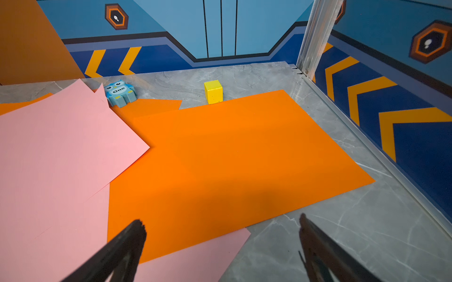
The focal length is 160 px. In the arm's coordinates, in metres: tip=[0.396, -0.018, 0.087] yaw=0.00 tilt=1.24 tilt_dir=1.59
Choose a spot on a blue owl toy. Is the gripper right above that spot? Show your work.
Blue owl toy: pixel (119, 92)
Going straight down, the gripper lands at: (224, 256)
Offset right in the picture ≈ -0.207 m
Offset up in the picture ≈ 0.246 m
Picture right, in the arm's axes = (cos(yaw), sin(yaw)) = (cos(0.00), sin(0.00)) = (1.000, 0.000)
Picture up, in the arm's axes = (-sin(yaw), cos(yaw)) = (0.000, 1.000)
Move = offset right · picture right + offset up · picture up = -0.207 · (1.000, 0.000) + 0.246 · (0.000, 1.000) = (-0.207, 0.246) m
Target = tip + move = (0.396, -0.018) + (-0.207, 0.246) = (0.189, 0.228) m
Distance to move = √((-0.207)² + 0.246²) = 0.322 m
Lined up (within 0.02 m)? 0.322 ≥ 0.02, so no
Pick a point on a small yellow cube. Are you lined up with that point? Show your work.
Small yellow cube: pixel (213, 91)
Going straight down, the gripper lands at: (224, 256)
Offset right in the picture ≈ -0.019 m
Offset up in the picture ≈ 0.234 m
Picture right, in the arm's axes = (cos(yaw), sin(yaw)) = (cos(0.00), sin(0.00)) = (1.000, 0.000)
Picture up, in the arm's axes = (-sin(yaw), cos(yaw)) = (0.000, 1.000)
Move = offset right · picture right + offset up · picture up = -0.019 · (1.000, 0.000) + 0.234 · (0.000, 1.000) = (-0.019, 0.234) m
Target = tip + move = (0.396, -0.018) + (-0.019, 0.234) = (0.377, 0.216) m
Distance to move = √((-0.019)² + 0.234²) = 0.235 m
Lined up (within 0.02 m)? 0.235 ≥ 0.02, so no
